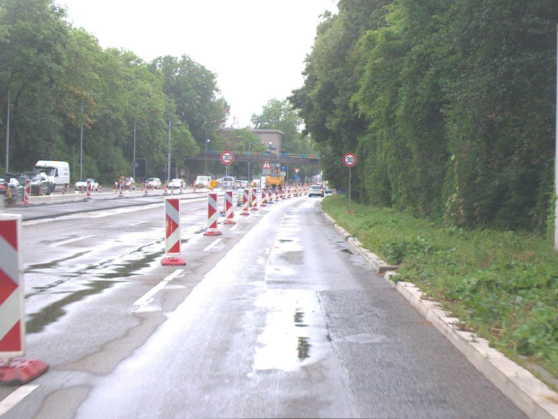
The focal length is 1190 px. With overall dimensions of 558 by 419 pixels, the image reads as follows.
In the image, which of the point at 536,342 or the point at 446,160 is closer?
the point at 536,342

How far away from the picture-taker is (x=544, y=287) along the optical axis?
46.2ft

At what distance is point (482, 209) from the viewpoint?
106ft

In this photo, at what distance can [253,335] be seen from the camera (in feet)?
40.2

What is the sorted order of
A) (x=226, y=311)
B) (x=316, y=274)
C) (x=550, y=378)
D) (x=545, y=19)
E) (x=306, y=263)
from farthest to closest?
1. (x=545, y=19)
2. (x=306, y=263)
3. (x=316, y=274)
4. (x=226, y=311)
5. (x=550, y=378)

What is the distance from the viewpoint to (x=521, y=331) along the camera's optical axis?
11.3 meters

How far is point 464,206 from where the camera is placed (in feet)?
108

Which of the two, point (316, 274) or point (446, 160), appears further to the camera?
point (446, 160)

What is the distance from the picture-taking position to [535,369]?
9.34 m

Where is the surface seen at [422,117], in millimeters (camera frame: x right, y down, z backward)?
(4501, -2864, -37449)

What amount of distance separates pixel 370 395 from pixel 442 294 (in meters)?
6.61

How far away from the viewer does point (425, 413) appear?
8.24 m

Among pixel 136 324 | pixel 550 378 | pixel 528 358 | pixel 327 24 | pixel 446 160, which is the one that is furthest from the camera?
pixel 327 24

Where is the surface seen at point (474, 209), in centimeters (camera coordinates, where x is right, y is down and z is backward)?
(534, 0, -3251)

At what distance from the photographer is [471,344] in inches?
432

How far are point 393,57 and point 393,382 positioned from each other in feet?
101

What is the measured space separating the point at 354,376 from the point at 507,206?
23714 millimetres

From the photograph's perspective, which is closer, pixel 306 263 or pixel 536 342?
pixel 536 342

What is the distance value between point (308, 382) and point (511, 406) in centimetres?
177

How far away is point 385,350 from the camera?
11.3 m

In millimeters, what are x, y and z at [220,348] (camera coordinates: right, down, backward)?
(-553, 1305, -11342)

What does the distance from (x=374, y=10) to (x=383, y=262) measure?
1388 inches

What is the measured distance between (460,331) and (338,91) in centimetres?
6366
